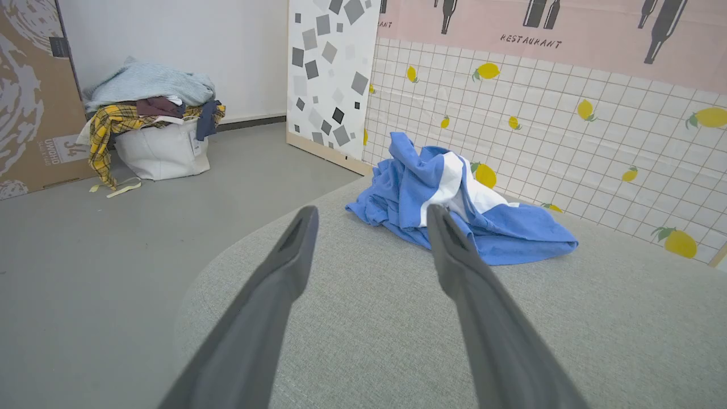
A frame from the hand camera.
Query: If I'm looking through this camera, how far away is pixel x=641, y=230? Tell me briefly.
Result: It's 81.5 centimeters away.
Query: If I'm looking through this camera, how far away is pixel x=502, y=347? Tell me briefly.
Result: It's 6.7 centimeters away.
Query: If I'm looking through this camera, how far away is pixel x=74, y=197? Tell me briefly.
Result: It's 102.1 centimeters away.
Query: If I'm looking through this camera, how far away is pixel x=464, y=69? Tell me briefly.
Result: It's 97.6 centimeters away.
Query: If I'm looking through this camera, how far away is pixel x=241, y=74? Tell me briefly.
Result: It's 167.3 centimeters away.
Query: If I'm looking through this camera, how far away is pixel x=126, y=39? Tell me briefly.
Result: It's 119.4 centimeters away.
